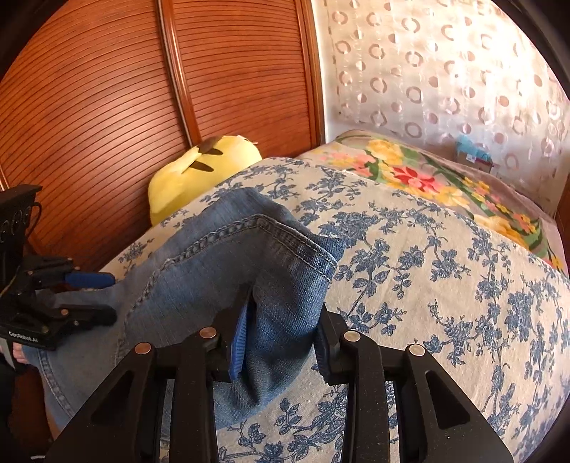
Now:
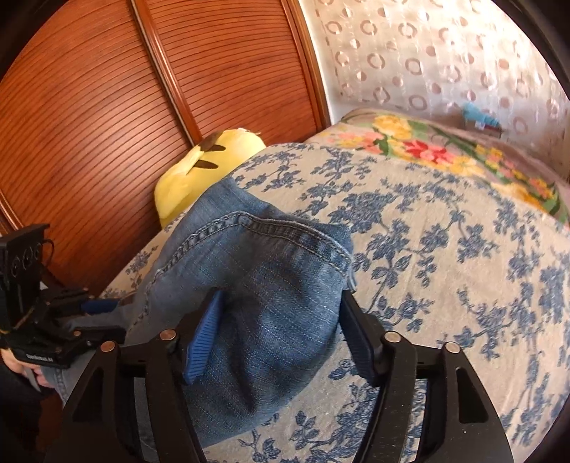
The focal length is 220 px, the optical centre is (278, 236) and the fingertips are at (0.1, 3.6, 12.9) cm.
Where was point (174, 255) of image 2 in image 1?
[189, 249]
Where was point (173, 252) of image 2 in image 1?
[188, 245]
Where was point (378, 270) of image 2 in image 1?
[359, 281]
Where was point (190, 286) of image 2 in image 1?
[205, 279]
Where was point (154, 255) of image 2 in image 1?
[149, 247]
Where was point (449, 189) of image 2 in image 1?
[429, 216]
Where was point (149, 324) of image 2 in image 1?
[151, 310]
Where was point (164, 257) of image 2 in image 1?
[174, 249]
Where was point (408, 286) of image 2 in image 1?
[385, 297]
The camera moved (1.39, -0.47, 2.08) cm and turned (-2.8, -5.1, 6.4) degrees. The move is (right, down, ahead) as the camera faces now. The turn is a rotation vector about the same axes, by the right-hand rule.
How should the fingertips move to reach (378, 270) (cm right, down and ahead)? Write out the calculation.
Same point in image 1: (359, 281)
Lens distortion: small
Without the rotation = (359, 281) rotated by (2.8, 5.1, -6.4) degrees = (385, 261)
Disparity in y = 261 - 270 = -9 px, too small to triangulate
Estimated depth: about 15.5 cm
Right of the camera: about 7.6 cm
Down from the camera: about 2.7 cm
From the fingertips = (right, down, depth) - fingertips = (7.6, 2.7, 15.5) - (0.1, 3.6, 12.9) = (7.5, -0.9, 2.6) cm
Would closing now pinch that exact spot? no
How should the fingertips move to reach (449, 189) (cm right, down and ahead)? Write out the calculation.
Same point in image 1: (429, 216)
Lens distortion: too large to triangulate
Estimated depth: about 18.5 cm
Right of the camera: about 18.8 cm
Down from the camera: about -5.2 cm
From the fingertips = (right, down, depth) - fingertips = (18.8, -5.2, 18.5) - (0.1, 3.6, 12.9) = (18.7, -8.8, 5.6) cm
Would closing now pinch that exact spot? no
